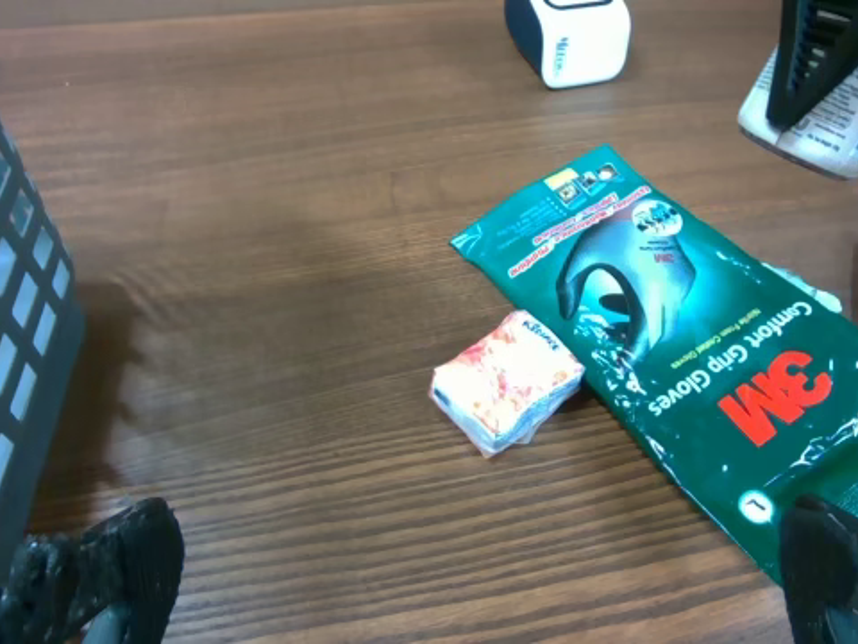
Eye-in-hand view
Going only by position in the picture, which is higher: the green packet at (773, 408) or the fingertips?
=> the green packet at (773, 408)
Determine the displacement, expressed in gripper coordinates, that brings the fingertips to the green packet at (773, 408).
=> 14.9 centimeters to the right, 9.8 centimeters down, 17.6 centimeters forward
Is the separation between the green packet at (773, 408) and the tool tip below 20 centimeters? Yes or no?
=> no
